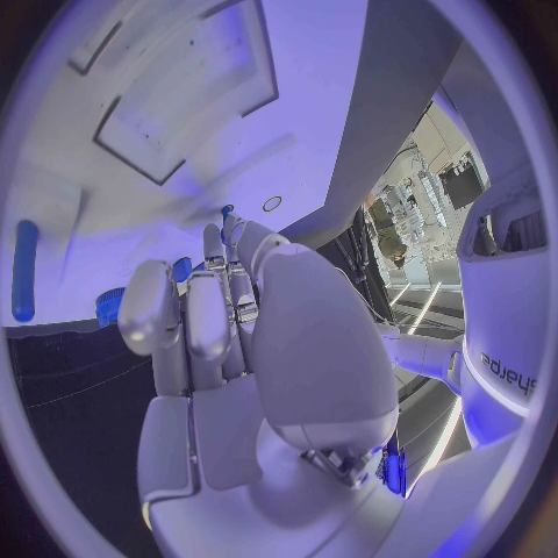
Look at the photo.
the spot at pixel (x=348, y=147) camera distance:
0.14m
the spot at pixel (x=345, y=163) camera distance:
0.16m
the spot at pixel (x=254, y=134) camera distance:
0.08m
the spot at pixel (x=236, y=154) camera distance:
0.09m
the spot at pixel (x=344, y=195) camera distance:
0.26m
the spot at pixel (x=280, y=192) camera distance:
0.16m
